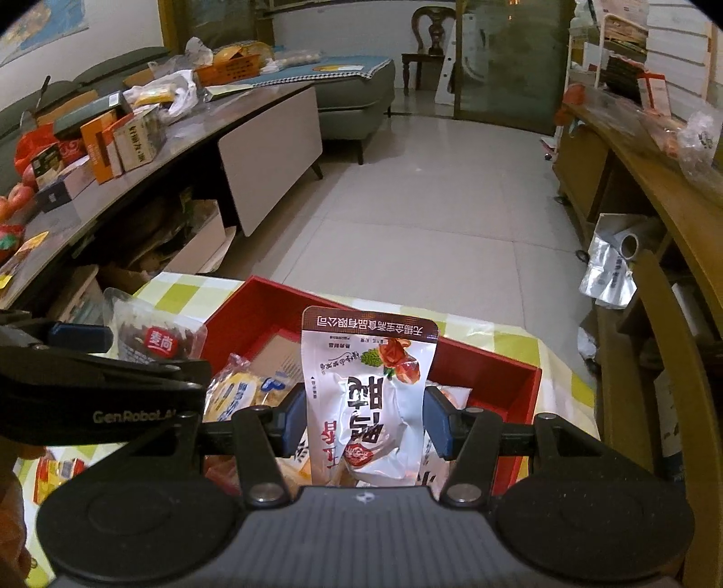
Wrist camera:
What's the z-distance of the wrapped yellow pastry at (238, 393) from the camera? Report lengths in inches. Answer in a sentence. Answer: The camera is 10.8 inches from the wrapped yellow pastry at (238, 393).
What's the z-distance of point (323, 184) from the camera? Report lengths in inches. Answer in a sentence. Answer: The camera is 47.4 inches from point (323, 184).
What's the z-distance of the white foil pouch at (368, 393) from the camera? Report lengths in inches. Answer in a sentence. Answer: The camera is 5.6 inches from the white foil pouch at (368, 393).
